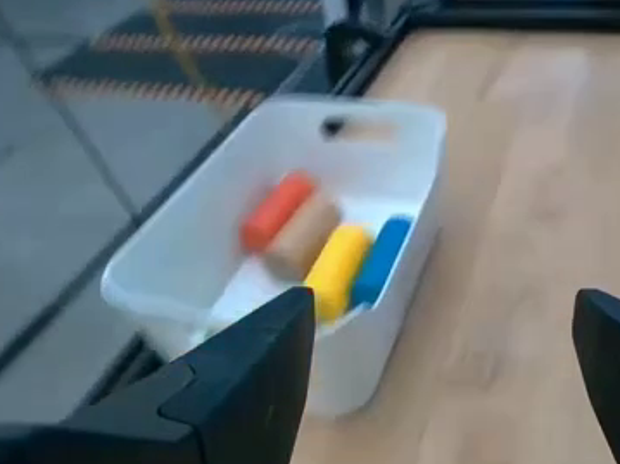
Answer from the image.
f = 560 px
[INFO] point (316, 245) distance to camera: 366 mm
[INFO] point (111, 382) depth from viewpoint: 328 mm
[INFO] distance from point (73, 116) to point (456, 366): 2711 mm
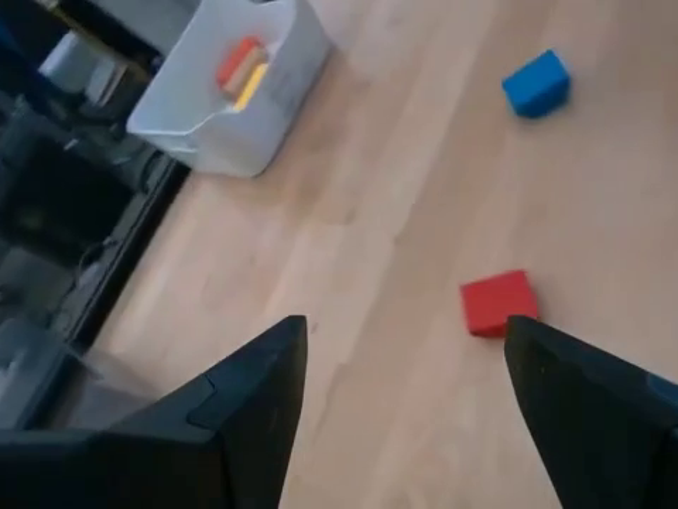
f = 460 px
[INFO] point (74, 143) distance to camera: 2269 mm
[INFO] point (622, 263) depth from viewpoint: 240 mm
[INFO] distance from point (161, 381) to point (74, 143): 2282 mm
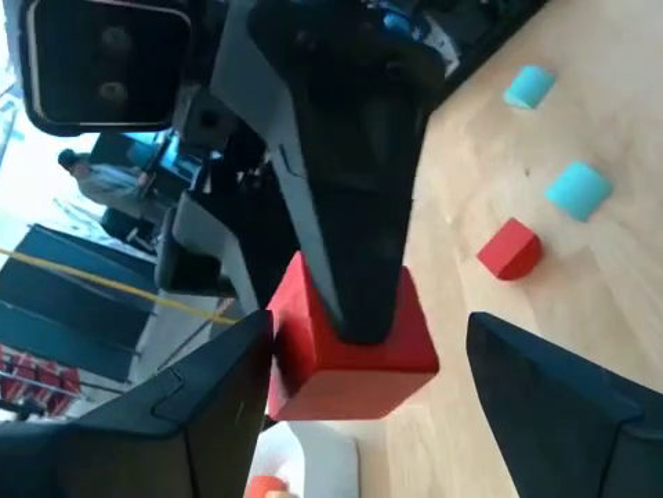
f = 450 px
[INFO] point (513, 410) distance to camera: 83 mm
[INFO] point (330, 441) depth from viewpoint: 341 mm
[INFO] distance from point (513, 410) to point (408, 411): 271 mm
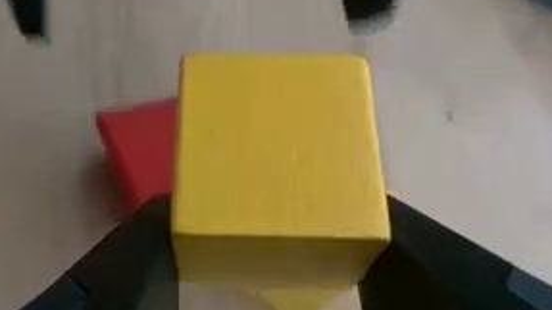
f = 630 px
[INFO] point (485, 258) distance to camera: 82 mm
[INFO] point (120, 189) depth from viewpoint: 172 mm
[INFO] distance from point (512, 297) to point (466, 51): 242 mm
